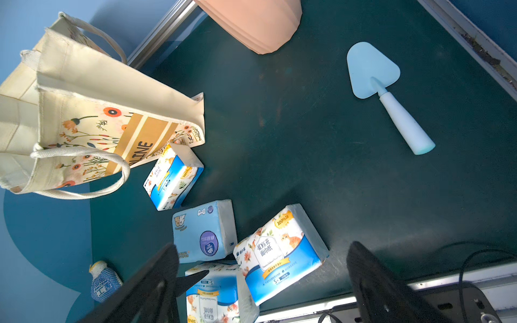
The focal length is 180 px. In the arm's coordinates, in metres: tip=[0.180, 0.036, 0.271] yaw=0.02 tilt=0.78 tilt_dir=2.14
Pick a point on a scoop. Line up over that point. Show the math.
Scoop: at (388, 94)
Spot straight below the gripper: (326, 208)
Gap right in the picture ≈ 0.106 m
Gap up in the picture ≈ 0.174 m
Picture right, in the arm's axes = (cos(yaw), sin(yaw)) = (cos(0.02), sin(0.02)) = (1.000, 0.020)
Picture up, in the arm's axes = (-sin(yaw), cos(yaw)) = (-0.020, 1.000)
Move = gap right × picture right + gap up × picture up = 0.106 × (1.000, 0.020) + 0.174 × (-0.020, 1.000) = (0.103, 0.176) m
Target = tip + move = (0.180, 0.036) + (0.103, 0.176) = (0.283, 0.212) m
Distance to move = √(0.103² + 0.176²) = 0.204 m
Already lined up (within 0.02 m)? 0.204 ≥ 0.02, so no
